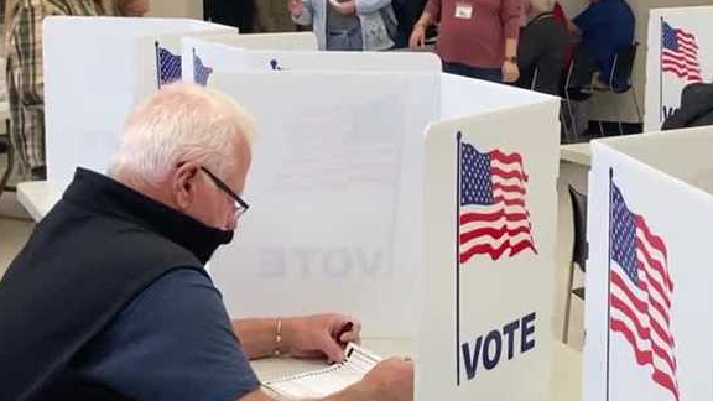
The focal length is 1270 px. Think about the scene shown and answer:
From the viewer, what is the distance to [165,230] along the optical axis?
178 cm

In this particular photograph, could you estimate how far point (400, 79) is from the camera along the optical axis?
224 centimetres

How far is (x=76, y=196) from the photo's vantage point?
1753mm

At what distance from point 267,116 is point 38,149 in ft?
7.47

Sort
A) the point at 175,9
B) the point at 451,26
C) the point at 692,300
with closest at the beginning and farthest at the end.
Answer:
the point at 692,300 → the point at 451,26 → the point at 175,9

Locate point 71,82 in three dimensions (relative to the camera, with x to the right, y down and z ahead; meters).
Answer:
(-0.76, -0.31, 3.46)

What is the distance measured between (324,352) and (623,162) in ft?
3.19

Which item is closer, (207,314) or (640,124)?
(207,314)

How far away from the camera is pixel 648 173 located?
1.29 metres

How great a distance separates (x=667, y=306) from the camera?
4.10 ft

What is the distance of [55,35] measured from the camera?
347cm

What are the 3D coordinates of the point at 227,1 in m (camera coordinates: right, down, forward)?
(-0.90, -1.39, 9.01)

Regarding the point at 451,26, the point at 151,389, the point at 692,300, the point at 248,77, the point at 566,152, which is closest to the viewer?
the point at 692,300

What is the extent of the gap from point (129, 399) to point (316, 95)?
2.52 ft

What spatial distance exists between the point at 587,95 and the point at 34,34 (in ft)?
16.9

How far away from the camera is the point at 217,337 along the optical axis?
164 cm

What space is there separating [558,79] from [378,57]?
17.9 feet

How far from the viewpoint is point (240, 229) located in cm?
229

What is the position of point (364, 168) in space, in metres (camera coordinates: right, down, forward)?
(0.01, -0.06, 2.27)

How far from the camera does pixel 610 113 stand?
8868mm

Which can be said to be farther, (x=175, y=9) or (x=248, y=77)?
(x=175, y=9)

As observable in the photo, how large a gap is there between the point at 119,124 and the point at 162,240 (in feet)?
5.61
